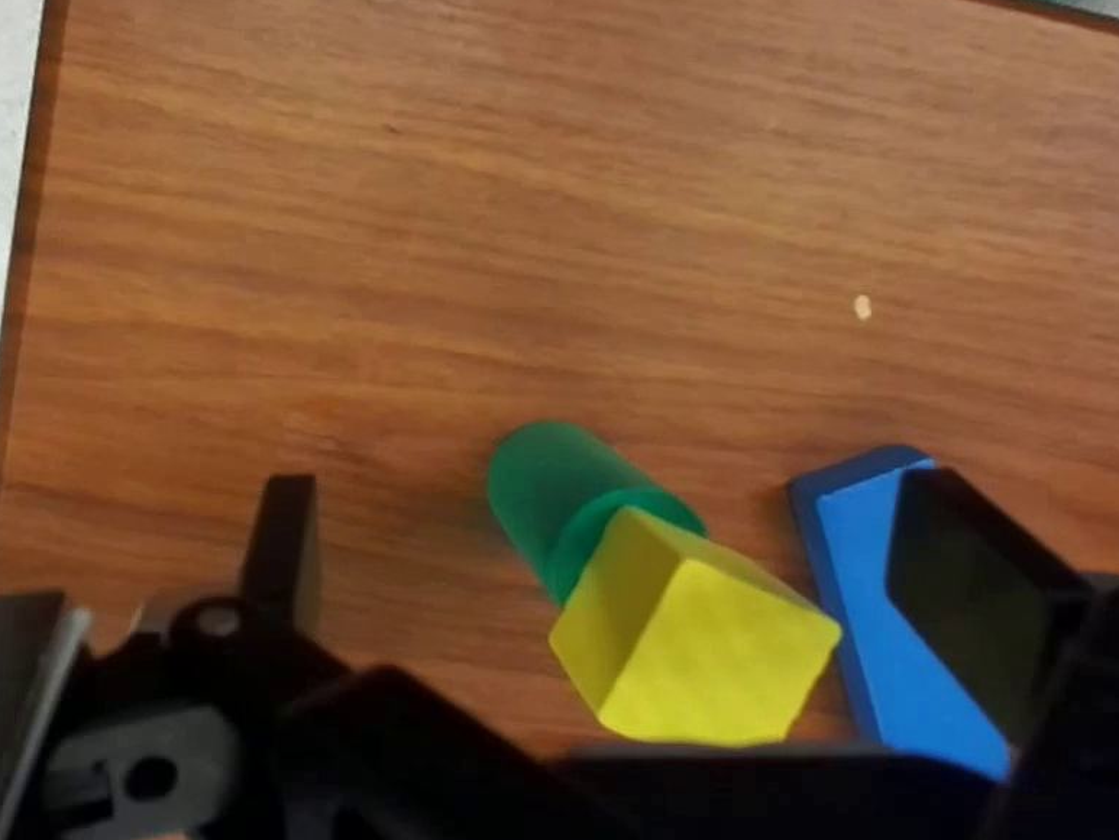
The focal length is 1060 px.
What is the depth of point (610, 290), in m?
0.244
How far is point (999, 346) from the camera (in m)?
0.258
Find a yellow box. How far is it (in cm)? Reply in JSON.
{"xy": [692, 643], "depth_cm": 14.4}
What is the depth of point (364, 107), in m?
0.230
